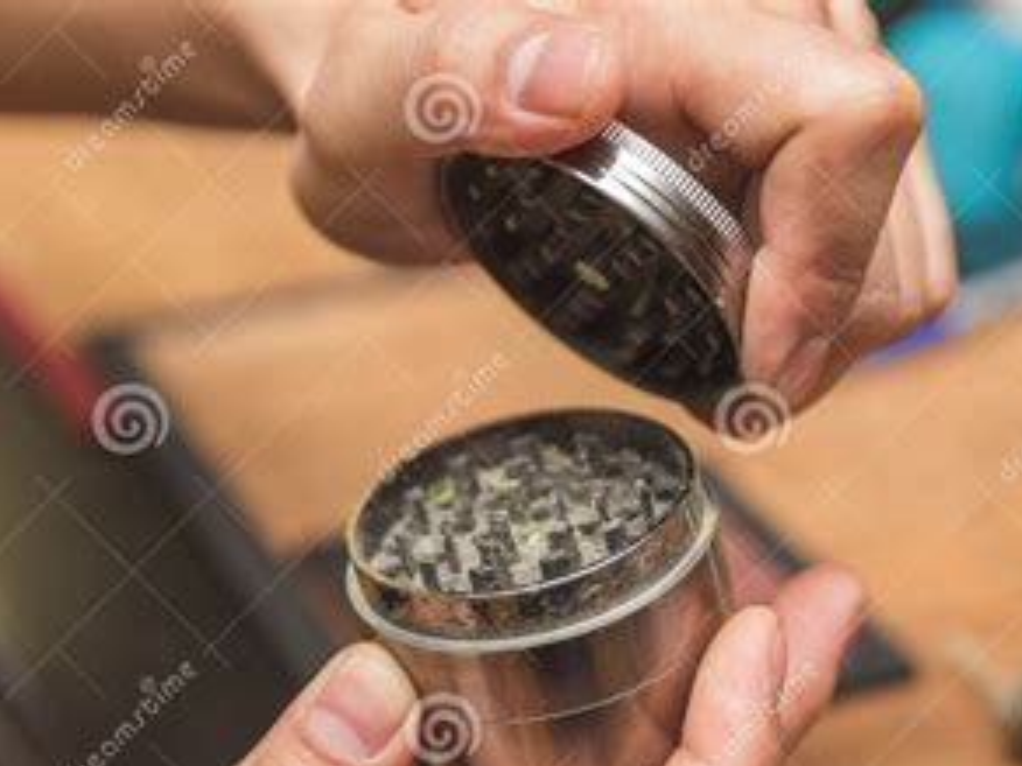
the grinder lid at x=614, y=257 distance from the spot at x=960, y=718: 13.8 cm.
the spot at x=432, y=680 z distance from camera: 41.6 cm.
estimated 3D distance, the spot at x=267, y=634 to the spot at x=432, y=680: 12.3 cm.
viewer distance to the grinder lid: 45.0 cm.
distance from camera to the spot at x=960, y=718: 54.1 cm.
